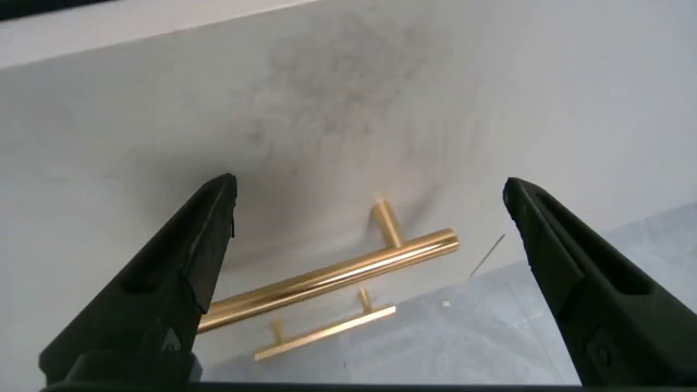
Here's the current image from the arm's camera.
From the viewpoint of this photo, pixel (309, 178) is 18.2 cm away.
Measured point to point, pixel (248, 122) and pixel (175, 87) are 3.0 cm apart.
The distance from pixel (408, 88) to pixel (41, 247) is 18.2 cm.
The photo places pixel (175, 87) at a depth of 12.2 cm.
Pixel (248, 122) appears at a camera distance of 14.3 cm.
